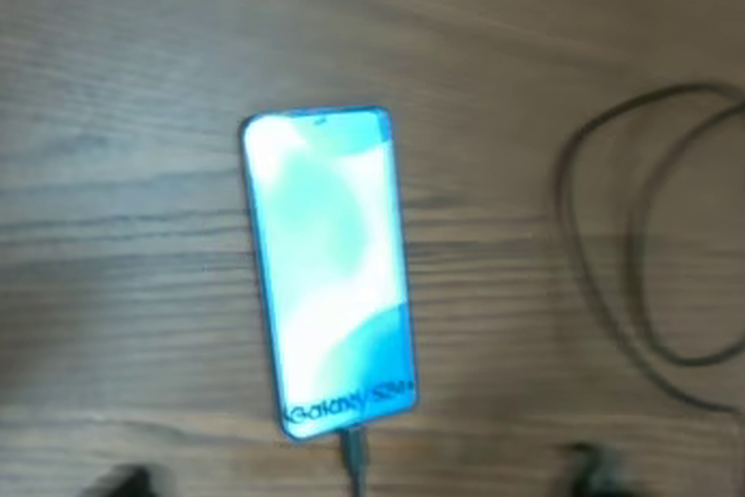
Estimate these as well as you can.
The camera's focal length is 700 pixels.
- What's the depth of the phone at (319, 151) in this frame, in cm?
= 33
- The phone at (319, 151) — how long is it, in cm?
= 16
